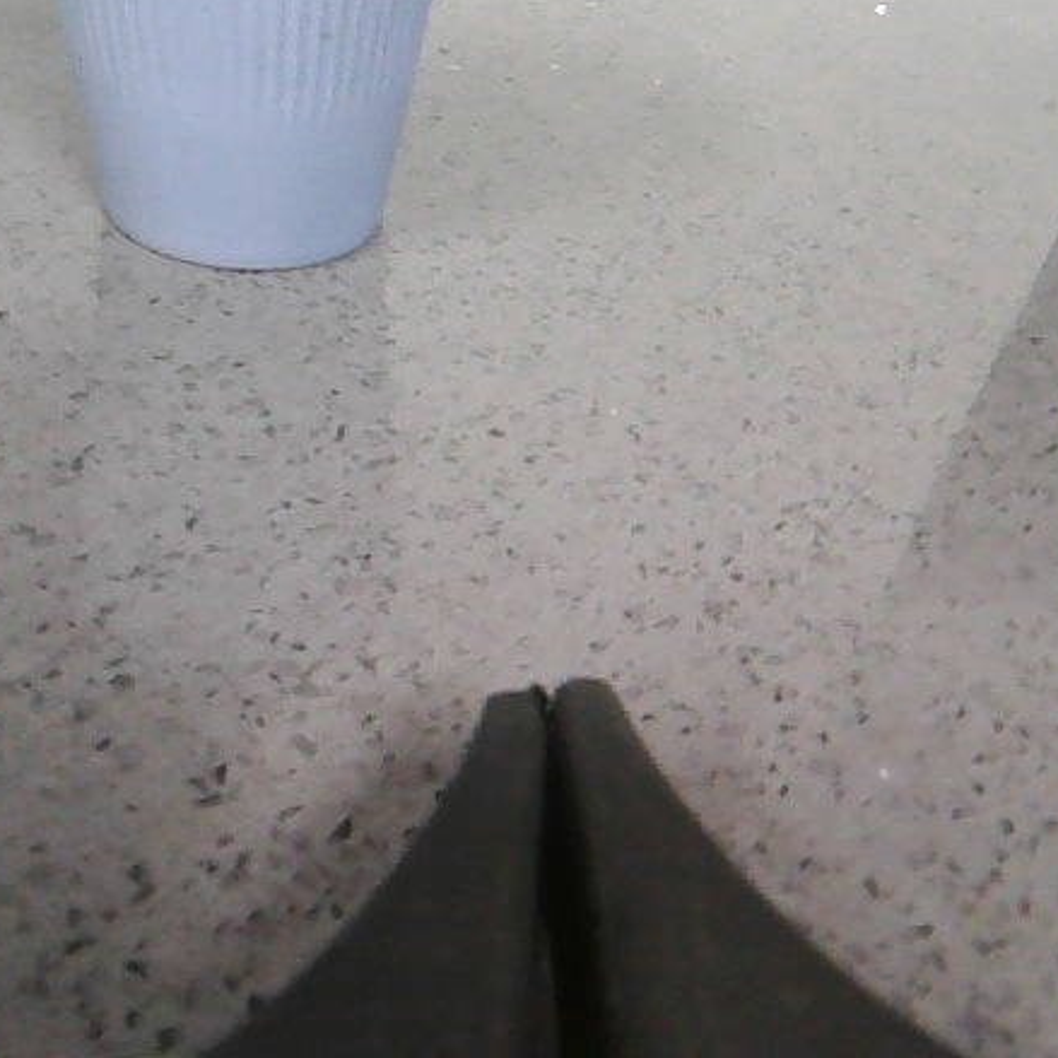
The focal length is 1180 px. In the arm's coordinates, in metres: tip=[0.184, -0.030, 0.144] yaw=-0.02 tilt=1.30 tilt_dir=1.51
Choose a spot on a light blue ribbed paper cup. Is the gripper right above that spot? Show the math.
Light blue ribbed paper cup: pixel (244, 34)
Going straight down, the gripper lands at: (530, 936)
Offset right in the picture ~ -0.054 m
Offset up in the picture ~ 0.126 m
Picture right, in the arm's axes = (cos(yaw), sin(yaw)) = (cos(-0.02), sin(-0.02)) = (1.000, -0.020)
Picture up, in the arm's axes = (-sin(yaw), cos(yaw)) = (0.020, 1.000)
Move = offset right * picture right + offset up * picture up = -0.054 * (1.000, -0.020) + 0.126 * (0.020, 1.000) = (-0.051, 0.127) m
Goal = tip + move = (0.184, -0.030) + (-0.051, 0.127) = (0.133, 0.097) m
Length of the move = sqrt((-0.051)**2 + 0.127**2) = 0.137 m
Lined up (within 0.02 m)? 0.137 >= 0.02, so no
